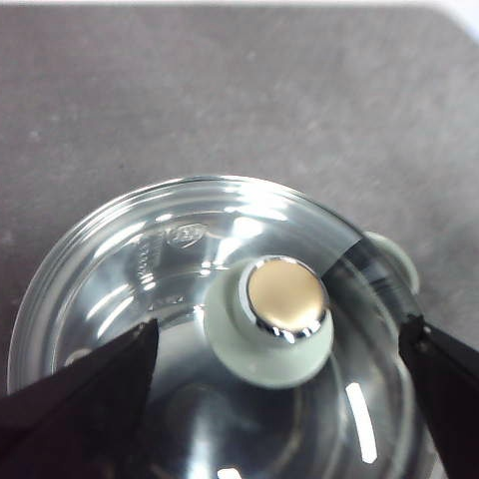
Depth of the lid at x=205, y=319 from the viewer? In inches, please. Looks like 9.1 inches.
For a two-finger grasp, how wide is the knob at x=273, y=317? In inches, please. 2.5 inches, roughly.
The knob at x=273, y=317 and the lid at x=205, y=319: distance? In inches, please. Looks like 1.6 inches.
